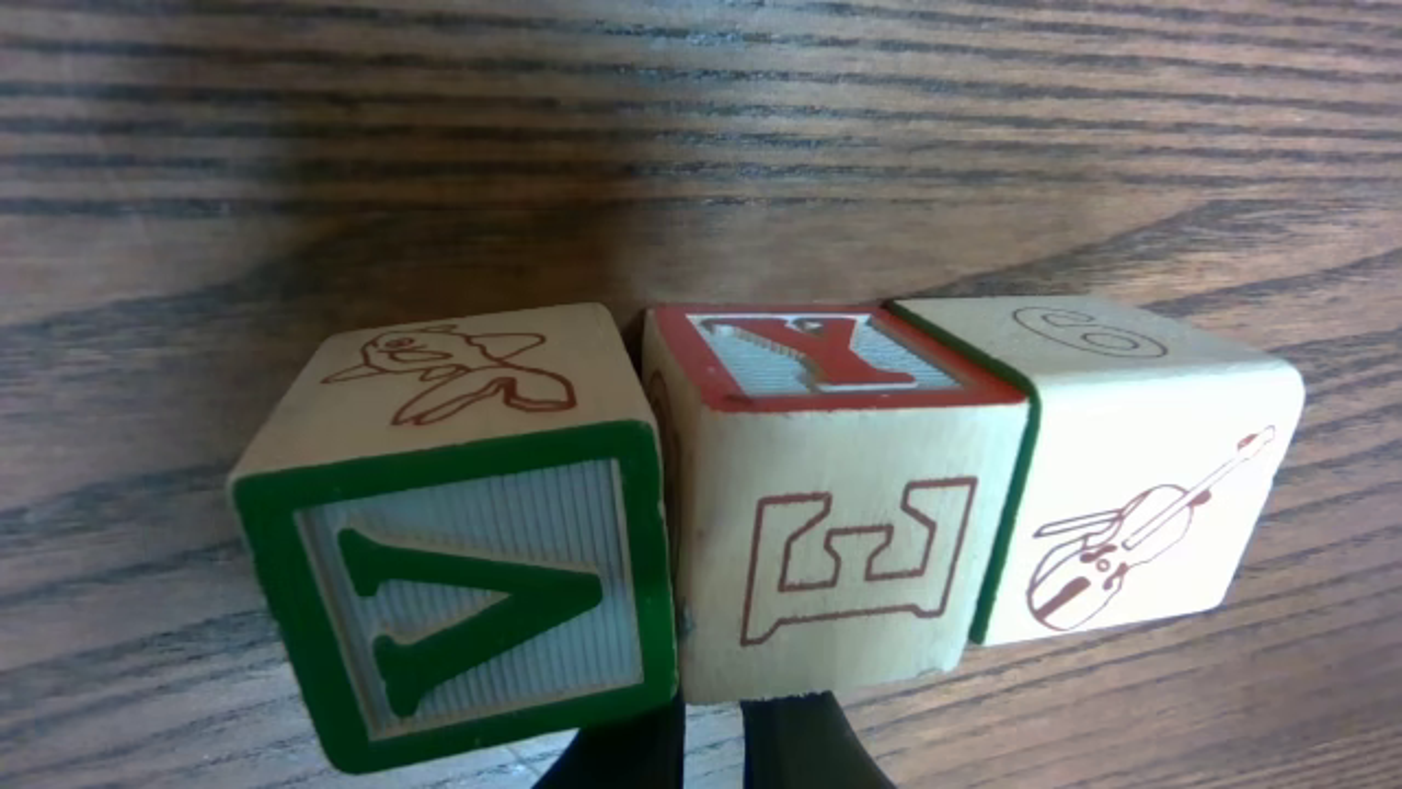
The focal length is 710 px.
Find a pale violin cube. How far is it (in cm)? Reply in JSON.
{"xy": [1140, 494], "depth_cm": 6.6}
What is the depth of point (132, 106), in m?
0.061
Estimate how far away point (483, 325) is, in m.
0.072
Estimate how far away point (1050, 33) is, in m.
0.077
